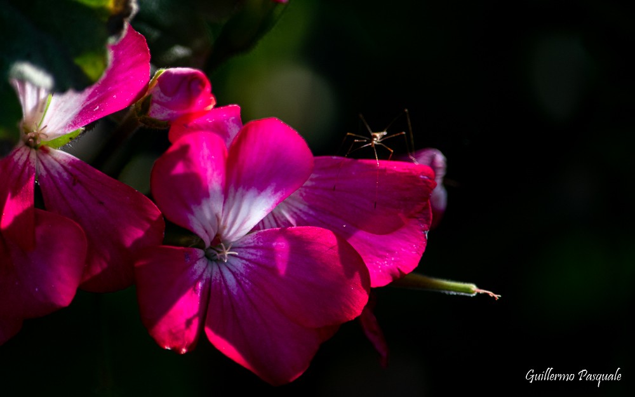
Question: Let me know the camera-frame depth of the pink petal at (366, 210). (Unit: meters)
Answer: 0.167m

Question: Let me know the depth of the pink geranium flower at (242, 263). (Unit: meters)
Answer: 0.167m

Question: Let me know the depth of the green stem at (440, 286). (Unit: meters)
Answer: 0.172m

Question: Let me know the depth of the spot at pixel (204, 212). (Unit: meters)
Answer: 0.162m

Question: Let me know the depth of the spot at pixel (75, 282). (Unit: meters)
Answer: 0.151m

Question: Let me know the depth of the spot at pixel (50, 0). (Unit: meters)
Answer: 0.154m

